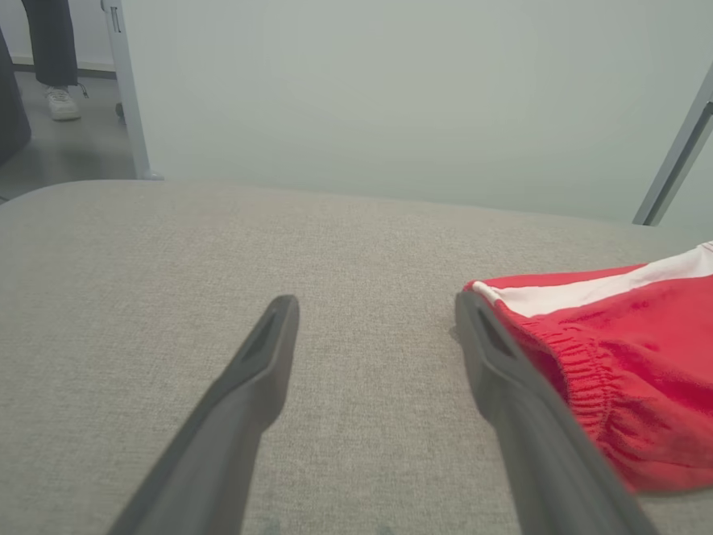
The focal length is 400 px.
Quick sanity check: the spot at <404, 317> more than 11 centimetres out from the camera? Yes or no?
yes
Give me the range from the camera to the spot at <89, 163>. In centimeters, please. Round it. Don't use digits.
one hundred forty-eight centimetres
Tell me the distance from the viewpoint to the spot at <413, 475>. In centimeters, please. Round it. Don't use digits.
eighteen centimetres
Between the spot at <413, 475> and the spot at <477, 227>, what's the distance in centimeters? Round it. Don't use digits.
twenty-eight centimetres
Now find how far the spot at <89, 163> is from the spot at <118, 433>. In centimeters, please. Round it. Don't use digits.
one hundred sixty-two centimetres
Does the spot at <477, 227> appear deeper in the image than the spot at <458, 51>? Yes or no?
no
